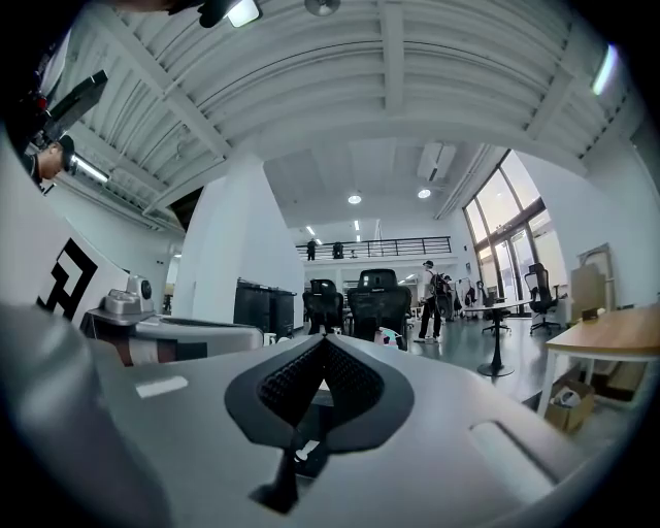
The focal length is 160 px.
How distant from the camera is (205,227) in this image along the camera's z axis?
161.5 cm

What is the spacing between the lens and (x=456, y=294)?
15.796 ft

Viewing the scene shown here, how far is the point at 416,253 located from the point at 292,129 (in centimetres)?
627.8

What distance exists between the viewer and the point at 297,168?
200.53 inches

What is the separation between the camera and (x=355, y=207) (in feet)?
21.37

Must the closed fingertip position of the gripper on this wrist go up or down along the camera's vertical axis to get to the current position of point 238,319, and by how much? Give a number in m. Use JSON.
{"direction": "down", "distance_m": 0.508}

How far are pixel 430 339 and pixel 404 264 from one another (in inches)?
137.90

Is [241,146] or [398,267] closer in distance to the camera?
[241,146]

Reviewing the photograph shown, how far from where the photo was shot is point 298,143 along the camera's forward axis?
1317 mm

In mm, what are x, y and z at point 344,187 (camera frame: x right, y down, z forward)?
(610, -2943, 5853)

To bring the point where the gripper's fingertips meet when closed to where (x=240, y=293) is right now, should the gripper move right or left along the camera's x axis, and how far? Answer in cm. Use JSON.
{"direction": "left", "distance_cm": 87.2}

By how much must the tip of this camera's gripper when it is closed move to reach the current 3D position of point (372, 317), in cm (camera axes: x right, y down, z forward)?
(37.3, 42.3, 114.7)

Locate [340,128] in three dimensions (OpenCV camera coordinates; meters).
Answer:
(0.101, -1.199, 1.158)

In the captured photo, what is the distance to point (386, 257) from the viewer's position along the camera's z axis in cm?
590.9

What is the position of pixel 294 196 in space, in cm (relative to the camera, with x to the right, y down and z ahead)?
(-155.4, -285.2, 650.8)

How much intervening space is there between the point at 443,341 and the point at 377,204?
5589 mm

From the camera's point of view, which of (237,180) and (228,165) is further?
(228,165)

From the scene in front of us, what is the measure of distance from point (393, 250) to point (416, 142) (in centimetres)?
402.6

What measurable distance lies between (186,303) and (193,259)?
0.53 m

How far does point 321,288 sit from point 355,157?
4767mm

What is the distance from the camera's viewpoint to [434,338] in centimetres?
259.1

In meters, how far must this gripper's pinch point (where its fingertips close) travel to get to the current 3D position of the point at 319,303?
1.64

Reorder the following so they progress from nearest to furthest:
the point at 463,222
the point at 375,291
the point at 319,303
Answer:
the point at 375,291, the point at 319,303, the point at 463,222

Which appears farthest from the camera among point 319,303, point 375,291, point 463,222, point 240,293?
point 463,222

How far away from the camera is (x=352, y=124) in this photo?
1.11 meters

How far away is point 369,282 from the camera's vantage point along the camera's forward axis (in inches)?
48.44

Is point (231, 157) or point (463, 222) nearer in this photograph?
point (231, 157)
